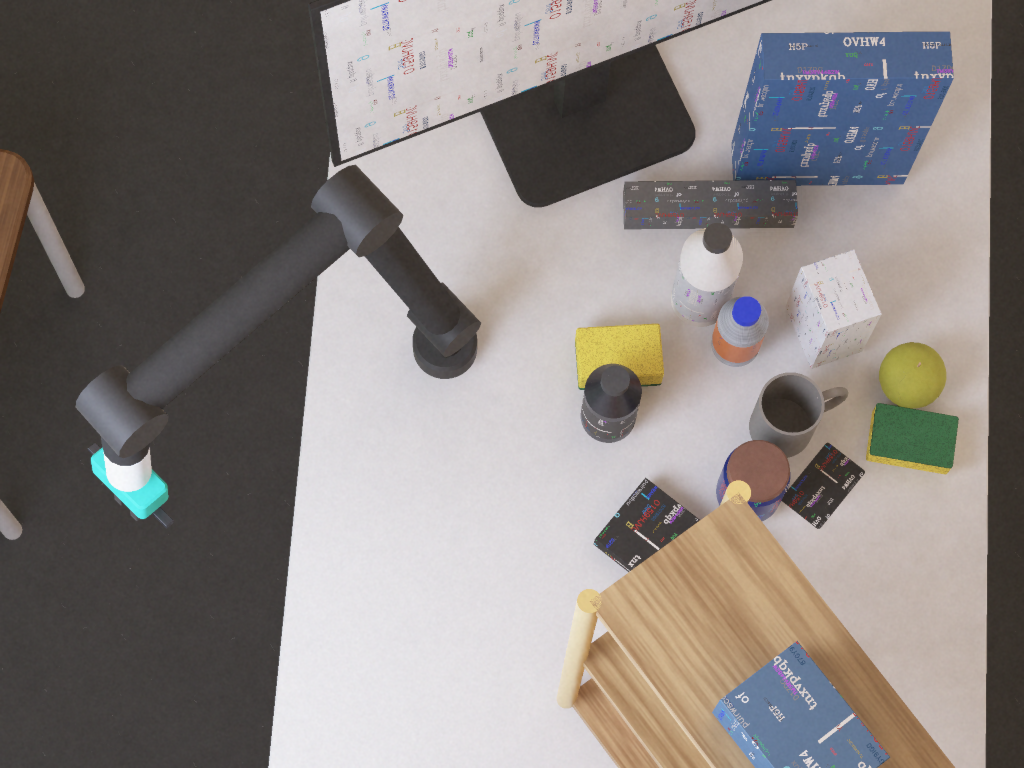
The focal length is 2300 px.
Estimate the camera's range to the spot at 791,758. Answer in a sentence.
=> From the viewpoint of this photo, the spot at 791,758 is 1.86 m away.
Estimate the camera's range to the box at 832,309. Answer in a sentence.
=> From the viewpoint of this photo, the box at 832,309 is 2.45 m away.
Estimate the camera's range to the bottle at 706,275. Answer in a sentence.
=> From the viewpoint of this photo, the bottle at 706,275 is 2.44 m away.
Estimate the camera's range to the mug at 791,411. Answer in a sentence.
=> From the viewpoint of this photo, the mug at 791,411 is 2.55 m away.
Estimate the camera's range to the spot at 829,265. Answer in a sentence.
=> From the viewpoint of this photo, the spot at 829,265 is 2.47 m away.
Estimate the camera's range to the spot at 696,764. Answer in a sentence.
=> From the viewpoint of this photo, the spot at 696,764 is 2.17 m away.
